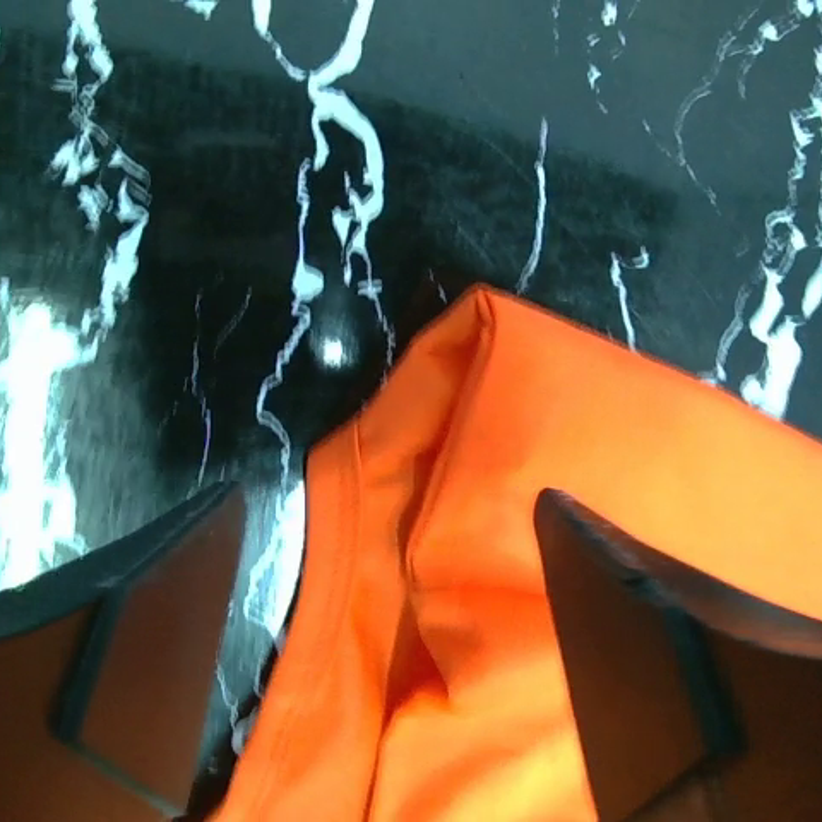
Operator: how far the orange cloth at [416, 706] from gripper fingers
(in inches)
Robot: 3 inches
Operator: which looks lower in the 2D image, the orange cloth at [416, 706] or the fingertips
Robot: the orange cloth at [416, 706]
